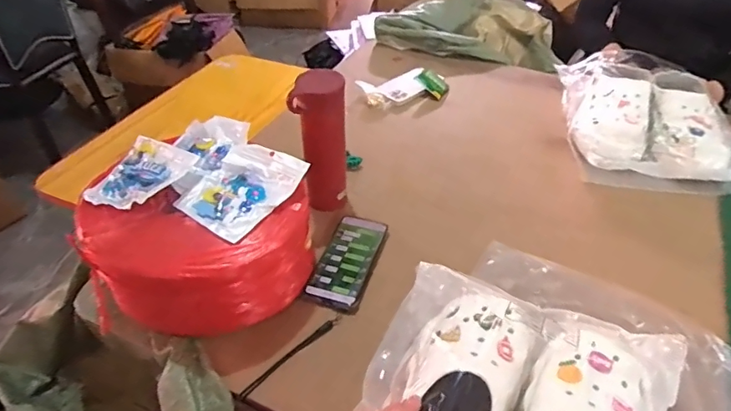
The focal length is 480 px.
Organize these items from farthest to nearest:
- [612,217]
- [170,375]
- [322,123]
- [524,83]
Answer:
[524,83] > [612,217] > [322,123] > [170,375]

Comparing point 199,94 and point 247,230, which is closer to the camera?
point 247,230

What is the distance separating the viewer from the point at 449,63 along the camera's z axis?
1259mm

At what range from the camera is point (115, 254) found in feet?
1.89

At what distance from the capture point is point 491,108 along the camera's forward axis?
41.40 inches

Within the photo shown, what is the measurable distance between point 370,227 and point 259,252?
230 mm

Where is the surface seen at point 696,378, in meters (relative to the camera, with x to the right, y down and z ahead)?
(0.393, 0.206, 0.571)

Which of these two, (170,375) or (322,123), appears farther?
(322,123)

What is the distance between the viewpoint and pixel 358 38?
1567 mm

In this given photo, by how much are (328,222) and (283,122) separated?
235 mm

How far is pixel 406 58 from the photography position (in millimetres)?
1244

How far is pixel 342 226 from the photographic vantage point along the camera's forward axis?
2.455 ft

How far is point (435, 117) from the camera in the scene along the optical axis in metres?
1.00

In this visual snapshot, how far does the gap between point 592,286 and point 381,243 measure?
0.30 metres

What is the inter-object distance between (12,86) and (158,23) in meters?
0.58

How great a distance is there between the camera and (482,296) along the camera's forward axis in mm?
562

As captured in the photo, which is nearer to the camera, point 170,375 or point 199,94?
point 170,375

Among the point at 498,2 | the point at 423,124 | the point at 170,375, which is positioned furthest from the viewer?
the point at 498,2

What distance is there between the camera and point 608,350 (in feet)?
1.66

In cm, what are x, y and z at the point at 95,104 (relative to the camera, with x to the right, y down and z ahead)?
(-113.1, -42.2, 203.9)

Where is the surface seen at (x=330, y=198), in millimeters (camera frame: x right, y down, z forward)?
(-55, -11, 766)

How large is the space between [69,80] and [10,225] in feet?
1.85

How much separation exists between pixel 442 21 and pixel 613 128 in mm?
659
